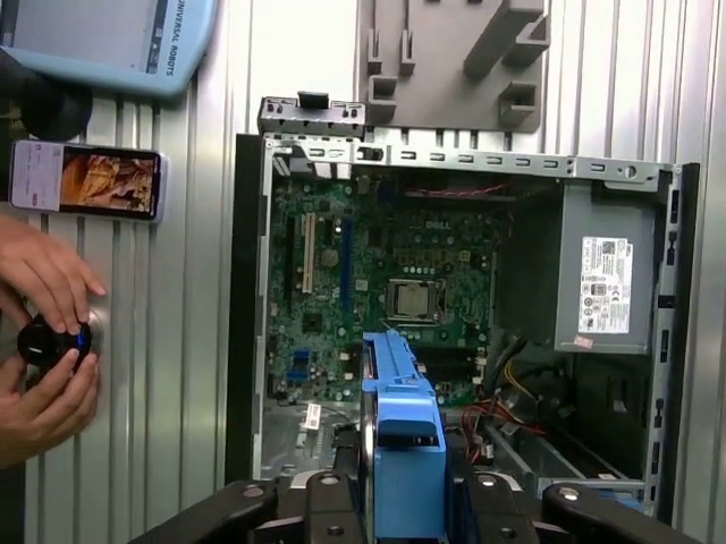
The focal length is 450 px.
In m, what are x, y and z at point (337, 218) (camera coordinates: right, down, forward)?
(-0.028, -0.065, 0.494)

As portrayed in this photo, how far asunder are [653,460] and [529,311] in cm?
15.5

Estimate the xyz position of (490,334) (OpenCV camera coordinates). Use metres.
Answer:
(0.147, 0.066, 0.516)

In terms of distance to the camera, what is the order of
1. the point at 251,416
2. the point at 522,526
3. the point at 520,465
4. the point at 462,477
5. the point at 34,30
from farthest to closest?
the point at 34,30 → the point at 520,465 → the point at 251,416 → the point at 462,477 → the point at 522,526

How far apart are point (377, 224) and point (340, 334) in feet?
0.421

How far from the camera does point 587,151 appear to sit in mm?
519

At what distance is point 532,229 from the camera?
1.378 ft

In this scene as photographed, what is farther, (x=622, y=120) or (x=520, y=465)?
(x=622, y=120)

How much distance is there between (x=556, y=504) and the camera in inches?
4.03

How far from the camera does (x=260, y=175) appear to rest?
335mm

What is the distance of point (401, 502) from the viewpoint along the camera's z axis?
12.9cm

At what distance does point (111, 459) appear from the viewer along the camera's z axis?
510 millimetres

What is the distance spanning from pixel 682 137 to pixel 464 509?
23.16 inches

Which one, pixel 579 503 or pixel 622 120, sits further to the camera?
pixel 622 120

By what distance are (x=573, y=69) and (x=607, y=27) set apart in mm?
63

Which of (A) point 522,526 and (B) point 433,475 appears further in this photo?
(B) point 433,475

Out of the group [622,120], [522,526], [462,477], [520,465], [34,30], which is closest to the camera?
[522,526]

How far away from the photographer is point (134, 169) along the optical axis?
48.5 centimetres

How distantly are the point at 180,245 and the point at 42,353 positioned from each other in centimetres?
17.5

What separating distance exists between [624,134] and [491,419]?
365 mm

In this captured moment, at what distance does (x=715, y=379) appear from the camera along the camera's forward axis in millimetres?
537

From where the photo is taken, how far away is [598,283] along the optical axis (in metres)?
0.363

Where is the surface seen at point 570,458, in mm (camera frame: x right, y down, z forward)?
(196, 172, 422)
